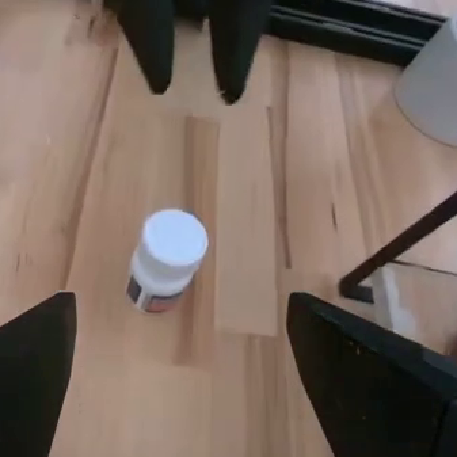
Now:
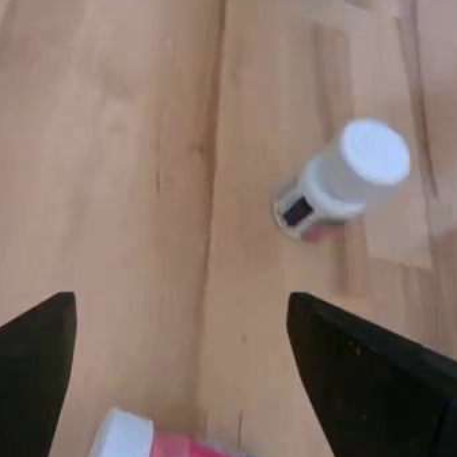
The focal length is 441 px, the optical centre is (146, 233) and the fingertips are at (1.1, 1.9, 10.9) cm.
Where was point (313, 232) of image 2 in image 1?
[153, 306]
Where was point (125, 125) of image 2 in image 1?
out of view
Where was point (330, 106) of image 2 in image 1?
[194, 185]
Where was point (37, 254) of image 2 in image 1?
out of view
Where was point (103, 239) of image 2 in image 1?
out of view
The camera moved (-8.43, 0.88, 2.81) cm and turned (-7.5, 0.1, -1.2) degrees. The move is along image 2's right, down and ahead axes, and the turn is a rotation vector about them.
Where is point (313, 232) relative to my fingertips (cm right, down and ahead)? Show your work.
Match in image 1: (153, 306)
Lens distortion: small
With the camera's turn undone = (153, 306) rotated by (7.5, -0.1, 1.2) degrees = (151, 248)
Parallax in x = 151 - 313 = -162 px
Pixels from centre = 151 - 146 = 5 px
Depth = (focal length × move right - pixels from centre × move ahead) / parallax = (441 × (-8.43) - 5 × 2.81) / (-162) = (-3717.63 - 14.05) / (-162) = -3731.68 / (-162) = 23.0 cm
Right of the camera = (x - centre x) × depth / focal length = (313 - 146) × 23.0 / 441 = 8.7 cm
Down from the camera = (y - centre y) × depth / focal length = (232 - 233) × 23.0 / 441 = -0.1 cm
From the fingertips = (right, down, depth) - fingertips = (8.7, -0.1, 23.0) - (1.1, 1.9, 10.9) = (7.6, -2.0, 12.1) cm
If I closed now, would that point be between the fingertips? no
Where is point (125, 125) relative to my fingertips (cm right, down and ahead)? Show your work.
Match in image 1: out of view, so can't triangulate
Depth by eye ≈ 24.9 cm
Right of the camera = (x - centre x) × depth / focal length = (125 - 146) × 24.9 / 441 = -1.2 cm
Down from the camera = (y - centre y) × depth / focal length = (125 - 233) × 24.9 / 441 = -6.1 cm
From the fingertips = (right, down, depth) - fingertips = (-1.2, -6.1, 24.9) - (1.1, 1.9, 10.9) = (-2.3, -8.0, 14.0) cm
If I closed now, would that point be between the fingertips? no
